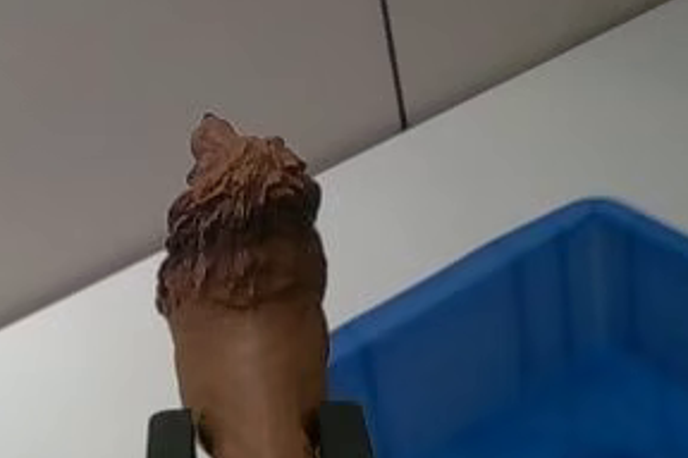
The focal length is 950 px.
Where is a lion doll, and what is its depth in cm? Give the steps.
Location: (247, 356)
Opposite edges: (177, 375), (325, 370)
Apparent size = √((325 − 177)² + (375 − 370)²) = 148 px
True size ≈ 2.8 cm
Distance from the camera = focal length × true size / apparent size = 950 × 2.8 / 148 = 18.0 cm
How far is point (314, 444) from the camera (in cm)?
17.2
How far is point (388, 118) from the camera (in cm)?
61.9
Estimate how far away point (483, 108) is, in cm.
61.9
